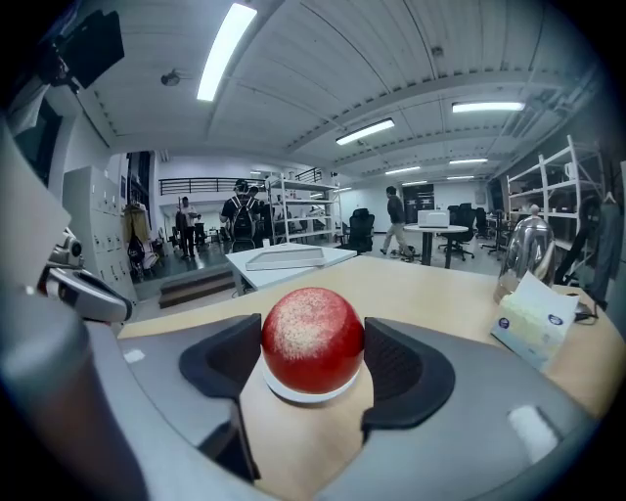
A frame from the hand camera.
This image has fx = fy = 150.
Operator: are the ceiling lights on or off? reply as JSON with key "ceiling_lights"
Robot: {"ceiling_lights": "on"}
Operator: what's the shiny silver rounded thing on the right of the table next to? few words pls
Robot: a paper tissue-style packet
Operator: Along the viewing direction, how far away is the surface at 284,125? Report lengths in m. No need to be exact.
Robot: 2.4 m
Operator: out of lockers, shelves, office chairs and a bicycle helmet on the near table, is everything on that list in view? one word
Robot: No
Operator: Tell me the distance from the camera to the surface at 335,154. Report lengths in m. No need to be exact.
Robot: 3.9 m
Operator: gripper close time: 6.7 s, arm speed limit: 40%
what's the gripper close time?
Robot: The gripper close time is 6.7 s.
